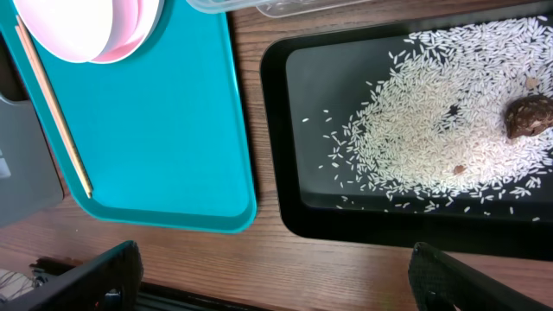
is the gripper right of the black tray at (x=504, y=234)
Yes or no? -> no
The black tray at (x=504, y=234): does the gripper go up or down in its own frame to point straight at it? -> down
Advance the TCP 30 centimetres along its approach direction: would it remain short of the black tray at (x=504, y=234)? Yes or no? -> no
